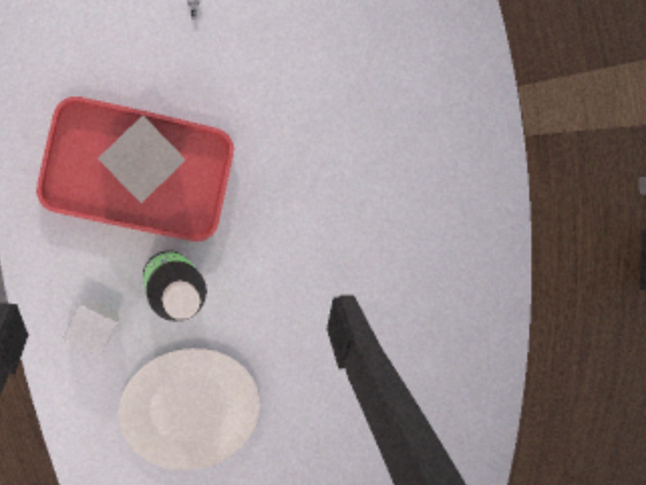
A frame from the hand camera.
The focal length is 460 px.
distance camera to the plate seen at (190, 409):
48.1 centimetres.
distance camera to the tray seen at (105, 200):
41.6 centimetres.
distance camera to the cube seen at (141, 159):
37.5 centimetres.
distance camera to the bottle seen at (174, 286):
35.2 centimetres.
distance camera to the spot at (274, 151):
48.9 centimetres.
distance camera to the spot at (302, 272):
52.0 centimetres.
